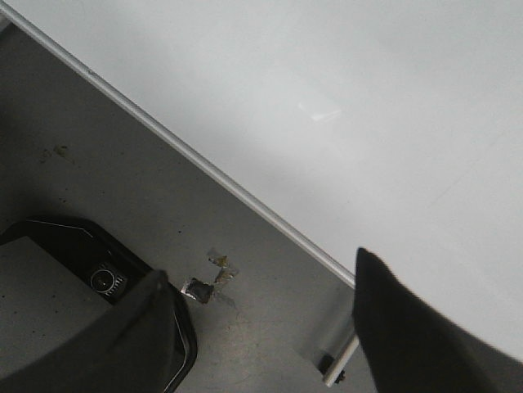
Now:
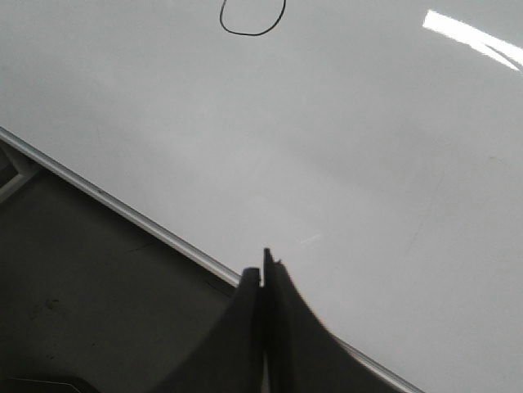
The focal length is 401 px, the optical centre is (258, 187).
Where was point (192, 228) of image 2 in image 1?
[194, 132]
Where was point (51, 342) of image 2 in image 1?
[62, 186]
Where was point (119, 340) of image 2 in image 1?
[128, 191]
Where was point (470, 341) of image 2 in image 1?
[475, 292]
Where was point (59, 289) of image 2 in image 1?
[66, 136]
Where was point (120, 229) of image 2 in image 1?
hidden
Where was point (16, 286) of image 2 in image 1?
[23, 128]
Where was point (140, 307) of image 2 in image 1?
[147, 162]
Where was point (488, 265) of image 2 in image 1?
[521, 233]
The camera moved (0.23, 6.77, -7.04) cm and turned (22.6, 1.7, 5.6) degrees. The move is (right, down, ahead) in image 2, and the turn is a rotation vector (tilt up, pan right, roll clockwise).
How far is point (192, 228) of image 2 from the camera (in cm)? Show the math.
In image 1: (194, 132)
Lens distortion: small
With the camera's turn undone = (194, 132) rotated by (-22.6, -1.7, -5.6) degrees = (182, 300)
Shift in y = 300 - 228 = 72 px
Pixels from centre = 300 - 187 = 113 px
Depth = (focal length * move down - pixels from centre * move ahead) / shift = (401 * 6.77 - 113 * (-7.04)) / 72 = (2714.77 - (-795.52)) / 72 = 3510.29 / 72 = 48.8 cm
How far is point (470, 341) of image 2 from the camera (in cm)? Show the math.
In image 1: (475, 292)
Lens distortion: small
With the camera's turn undone = (475, 292) rotated by (-22.6, -1.7, -5.6) degrees = (520, 460)
Shift in y = 460 - 341 = 119 px
Pixels from centre = 460 - 187 = 273 px
Depth = (focal length * move down - pixels from centre * move ahead) / shift = (401 * 6.77 - 273 * (-7.04)) / 119 = (2714.77 - (-1921.92)) / 119 = 4636.69 / 119 = 39.0 cm
